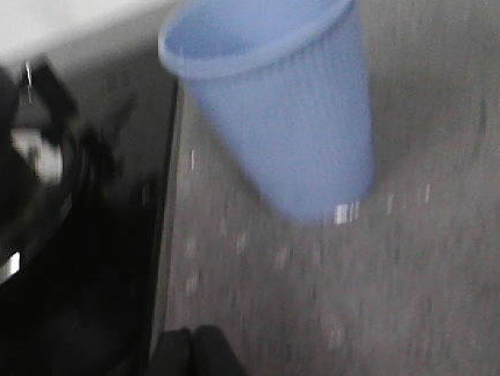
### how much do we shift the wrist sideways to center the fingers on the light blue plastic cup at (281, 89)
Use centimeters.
right by 3.2

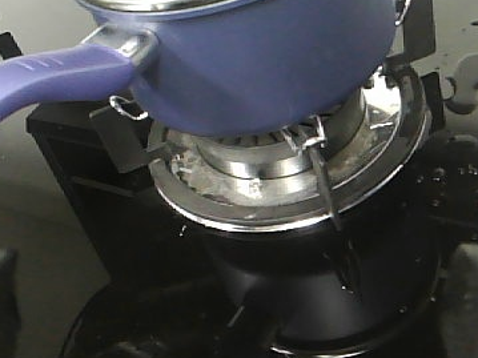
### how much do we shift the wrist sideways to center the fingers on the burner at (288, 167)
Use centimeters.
right by 2.9

